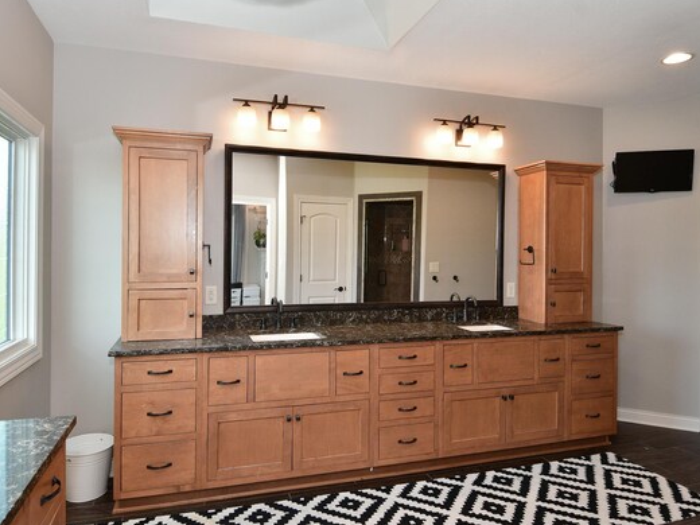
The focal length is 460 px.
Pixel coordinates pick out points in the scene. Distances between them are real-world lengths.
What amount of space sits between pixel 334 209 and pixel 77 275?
1.71m

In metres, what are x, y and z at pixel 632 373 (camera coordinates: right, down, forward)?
(2.38, 0.94, 4.05)

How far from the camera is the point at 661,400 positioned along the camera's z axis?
3.96 meters

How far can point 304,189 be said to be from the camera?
318 cm

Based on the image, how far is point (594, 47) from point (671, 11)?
0.45 meters

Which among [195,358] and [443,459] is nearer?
[195,358]

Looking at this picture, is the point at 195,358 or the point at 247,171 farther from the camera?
the point at 247,171

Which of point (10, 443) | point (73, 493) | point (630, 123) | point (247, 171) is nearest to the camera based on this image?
point (10, 443)

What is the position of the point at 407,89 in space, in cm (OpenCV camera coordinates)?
(42, -130, 347)

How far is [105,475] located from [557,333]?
3.01m

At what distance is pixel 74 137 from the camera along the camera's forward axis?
2.70 m

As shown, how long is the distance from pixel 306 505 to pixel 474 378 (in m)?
1.31

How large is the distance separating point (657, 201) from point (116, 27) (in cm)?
421

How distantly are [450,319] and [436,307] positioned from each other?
15cm

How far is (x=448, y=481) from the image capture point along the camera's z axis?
2.85m

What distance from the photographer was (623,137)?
403 cm

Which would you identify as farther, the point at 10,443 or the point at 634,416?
the point at 634,416

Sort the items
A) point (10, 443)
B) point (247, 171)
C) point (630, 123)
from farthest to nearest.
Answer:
point (630, 123)
point (247, 171)
point (10, 443)

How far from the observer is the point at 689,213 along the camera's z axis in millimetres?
3870

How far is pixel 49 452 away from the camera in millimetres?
1131

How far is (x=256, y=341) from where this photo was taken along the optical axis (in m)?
2.65

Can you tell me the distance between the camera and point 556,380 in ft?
10.8

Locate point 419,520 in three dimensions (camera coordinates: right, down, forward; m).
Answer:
(0.35, 1.34, 2.41)
